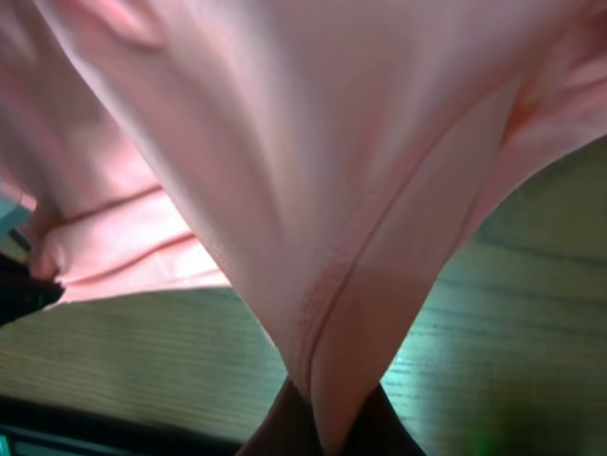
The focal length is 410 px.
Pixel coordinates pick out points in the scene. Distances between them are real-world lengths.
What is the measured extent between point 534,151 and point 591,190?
36 millimetres

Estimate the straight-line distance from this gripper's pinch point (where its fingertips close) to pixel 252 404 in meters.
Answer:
0.212

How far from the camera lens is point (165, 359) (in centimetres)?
29.8

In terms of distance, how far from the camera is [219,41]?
21.0 cm

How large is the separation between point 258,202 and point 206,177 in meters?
0.032

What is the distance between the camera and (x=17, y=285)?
0.850 feet

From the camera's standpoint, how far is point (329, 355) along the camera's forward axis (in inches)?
3.38

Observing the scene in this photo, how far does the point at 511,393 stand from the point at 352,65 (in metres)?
0.199

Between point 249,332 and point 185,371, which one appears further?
point 185,371

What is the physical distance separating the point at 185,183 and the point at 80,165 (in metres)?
0.103

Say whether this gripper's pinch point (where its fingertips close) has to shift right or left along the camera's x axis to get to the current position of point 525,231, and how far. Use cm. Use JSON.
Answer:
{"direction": "right", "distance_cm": 10.8}

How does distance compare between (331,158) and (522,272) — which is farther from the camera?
(522,272)

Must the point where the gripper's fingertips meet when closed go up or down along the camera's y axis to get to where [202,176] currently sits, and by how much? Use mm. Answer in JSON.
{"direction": "up", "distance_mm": 60}

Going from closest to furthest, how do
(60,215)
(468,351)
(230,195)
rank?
1. (230,195)
2. (468,351)
3. (60,215)

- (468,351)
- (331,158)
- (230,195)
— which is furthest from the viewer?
(468,351)

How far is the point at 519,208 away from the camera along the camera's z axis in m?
0.201

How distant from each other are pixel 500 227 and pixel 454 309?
53 millimetres

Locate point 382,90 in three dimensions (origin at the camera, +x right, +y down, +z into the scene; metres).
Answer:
(0.036, -0.062, 0.183)

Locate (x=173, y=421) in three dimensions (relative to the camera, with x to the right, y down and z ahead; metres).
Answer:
(-0.095, 0.142, 0.310)

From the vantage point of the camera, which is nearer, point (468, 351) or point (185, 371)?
point (468, 351)

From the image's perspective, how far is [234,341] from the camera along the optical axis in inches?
10.85

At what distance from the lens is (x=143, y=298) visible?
0.953 ft

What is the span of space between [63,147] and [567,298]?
0.313 metres

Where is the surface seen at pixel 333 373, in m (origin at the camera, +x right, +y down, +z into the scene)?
(0.006, 0.027, 0.077)

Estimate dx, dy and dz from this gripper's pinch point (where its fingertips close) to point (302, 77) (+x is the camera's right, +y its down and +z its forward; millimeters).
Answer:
(-7, -105, 99)

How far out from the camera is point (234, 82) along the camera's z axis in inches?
8.19

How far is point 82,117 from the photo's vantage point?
26.3 cm
